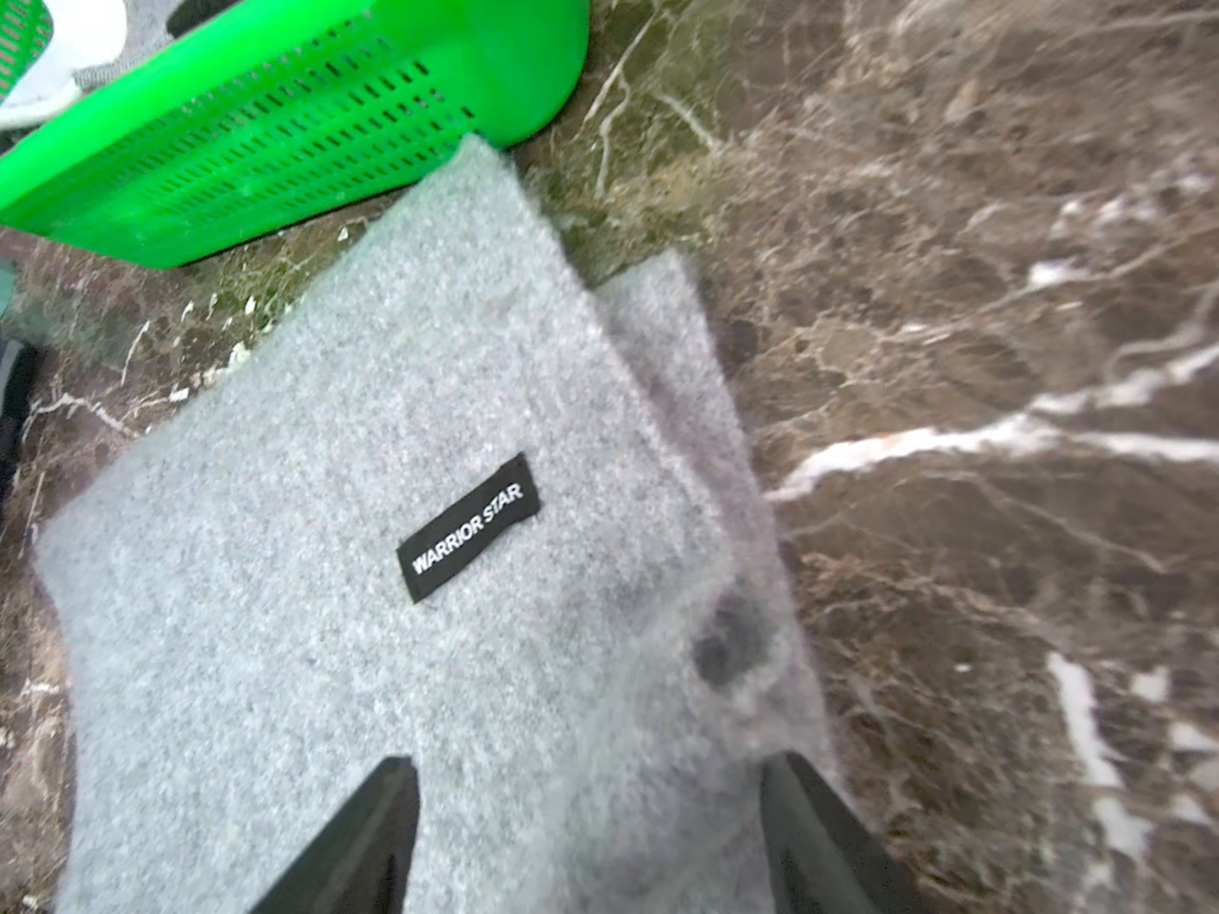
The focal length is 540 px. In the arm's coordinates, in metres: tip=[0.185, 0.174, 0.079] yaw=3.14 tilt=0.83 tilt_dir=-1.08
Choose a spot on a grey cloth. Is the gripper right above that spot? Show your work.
Grey cloth: at (591, 688)
Where the gripper would land: (699, 725)
Gap right in the image ~ -0.014 m
Gap up in the image ~ 0.013 m
Image right, in the arm's axes = (cos(yaw), sin(yaw)) = (cos(3.14), sin(3.14)) = (-1.000, 0.002)
Image up, in the arm's axes = (-sin(yaw), cos(yaw)) = (-0.002, -1.000)
Move = gap right * image right + gap up * image up = -0.014 * (-1.000, 0.002) + 0.013 * (-0.002, -1.000) = (0.014, -0.013) m
Goal = tip + move = (0.185, 0.174) + (0.014, -0.013) = (0.199, 0.161) m
Distance to move = sqrt(0.014**2 + (-0.013)**2) = 0.019 m
Lined up (within 0.02 m)? 0.019 < 0.02, so yes
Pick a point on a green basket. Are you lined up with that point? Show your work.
Green basket: at (302, 105)
Where the gripper would land: (699, 725)
Gap right in the image ~ -0.112 m
Gap up in the image ~ 0.192 m
Image right, in the arm's axes = (cos(yaw), sin(yaw)) = (cos(3.14), sin(3.14)) = (-1.000, 0.002)
Image up, in the arm's axes = (-sin(yaw), cos(yaw)) = (-0.002, -1.000)
Move = gap right * image right + gap up * image up = -0.112 * (-1.000, 0.002) + 0.192 * (-0.002, -1.000) = (0.112, -0.192) m
Goal = tip + move = (0.185, 0.174) + (0.112, -0.192) = (0.297, -0.018) m
Distance to move = sqrt(0.112**2 + (-0.192)**2) = 0.222 m
Lined up (within 0.02 m)? 0.222 >= 0.02, so no
